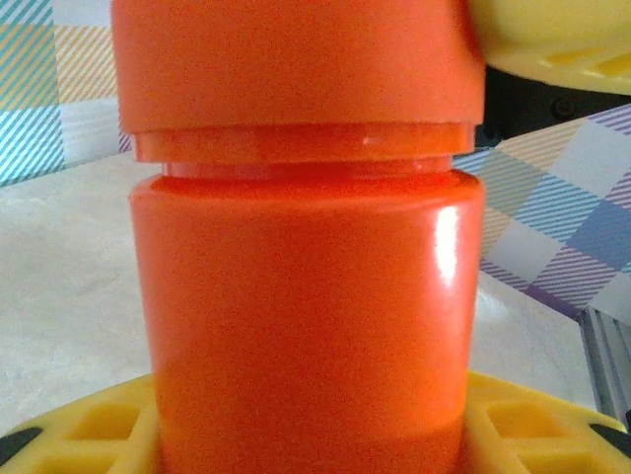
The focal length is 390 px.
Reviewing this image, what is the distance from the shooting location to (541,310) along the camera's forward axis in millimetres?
584

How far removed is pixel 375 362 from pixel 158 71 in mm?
47

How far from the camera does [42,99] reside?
444 mm

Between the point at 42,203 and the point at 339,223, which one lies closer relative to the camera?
the point at 339,223

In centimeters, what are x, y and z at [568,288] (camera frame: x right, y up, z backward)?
(43.5, -8.5, -64.5)

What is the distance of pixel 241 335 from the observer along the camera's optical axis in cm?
5.1

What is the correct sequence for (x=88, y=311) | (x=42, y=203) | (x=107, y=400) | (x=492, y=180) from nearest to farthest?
1. (x=107, y=400)
2. (x=88, y=311)
3. (x=42, y=203)
4. (x=492, y=180)

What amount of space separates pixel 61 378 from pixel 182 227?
31.7 centimetres

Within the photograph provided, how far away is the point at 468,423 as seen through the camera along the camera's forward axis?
2.51 inches

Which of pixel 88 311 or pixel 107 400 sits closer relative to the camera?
pixel 107 400

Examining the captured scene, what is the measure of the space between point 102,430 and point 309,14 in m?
0.074

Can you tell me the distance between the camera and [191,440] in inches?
2.32

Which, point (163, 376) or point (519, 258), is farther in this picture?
point (519, 258)

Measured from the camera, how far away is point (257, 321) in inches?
1.97

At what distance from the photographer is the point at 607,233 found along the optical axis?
1.933 ft

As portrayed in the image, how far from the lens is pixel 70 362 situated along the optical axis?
0.304 metres

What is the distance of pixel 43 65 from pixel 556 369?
2.322ft

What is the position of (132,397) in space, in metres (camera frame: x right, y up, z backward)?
(-0.033, -0.029, -0.071)

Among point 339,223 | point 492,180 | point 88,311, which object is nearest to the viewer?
point 339,223

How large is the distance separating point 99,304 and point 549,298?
0.685 metres

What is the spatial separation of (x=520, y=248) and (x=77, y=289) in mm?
646

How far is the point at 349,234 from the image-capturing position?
47 millimetres

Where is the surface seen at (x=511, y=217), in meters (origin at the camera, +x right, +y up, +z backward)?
(0.336, 0.034, -0.642)
